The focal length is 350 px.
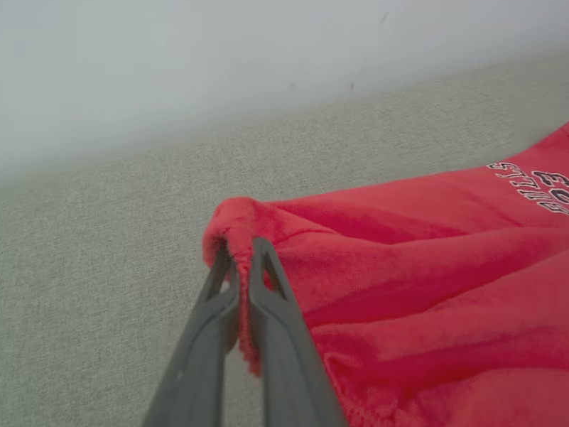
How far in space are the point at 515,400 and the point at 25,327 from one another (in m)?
0.25

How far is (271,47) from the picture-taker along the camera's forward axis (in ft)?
1.32

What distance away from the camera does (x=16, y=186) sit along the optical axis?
27.1 cm

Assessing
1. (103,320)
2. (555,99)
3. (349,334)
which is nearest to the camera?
(349,334)

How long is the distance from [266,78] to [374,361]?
36.8cm

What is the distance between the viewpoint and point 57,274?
0.21 m

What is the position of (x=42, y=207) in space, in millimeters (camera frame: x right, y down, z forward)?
(-187, -5, 247)

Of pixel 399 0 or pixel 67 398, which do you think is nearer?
pixel 67 398

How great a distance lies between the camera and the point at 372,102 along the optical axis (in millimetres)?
331

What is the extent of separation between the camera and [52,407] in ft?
0.53

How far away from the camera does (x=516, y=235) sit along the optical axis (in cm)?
18.8

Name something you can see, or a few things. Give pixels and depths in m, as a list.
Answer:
- garment (469, 300): 0.167 m

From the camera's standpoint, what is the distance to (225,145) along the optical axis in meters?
0.29

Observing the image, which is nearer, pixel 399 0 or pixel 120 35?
pixel 120 35

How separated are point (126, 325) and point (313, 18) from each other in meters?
0.37

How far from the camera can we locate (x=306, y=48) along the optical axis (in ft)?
1.38

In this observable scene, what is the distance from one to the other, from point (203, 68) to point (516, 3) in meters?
0.42

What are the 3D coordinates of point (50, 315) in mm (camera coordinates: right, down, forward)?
(-139, 61, 189)
